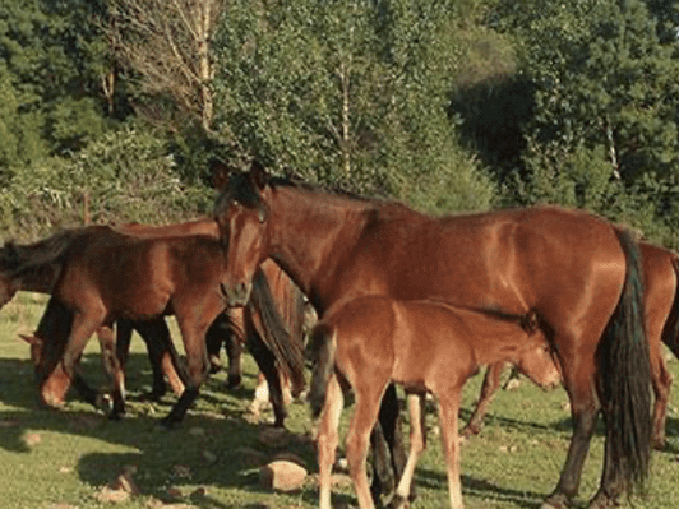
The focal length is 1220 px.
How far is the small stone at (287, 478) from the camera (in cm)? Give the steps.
Edge pixels: (259, 476), (308, 476)
True span ≈ 34.6 cm
Span in the image = 308 − 259 = 49 px
Distance = focal length × true span ÷ span in the image = 1220 × 34.6 ÷ 49 = 861.5 cm
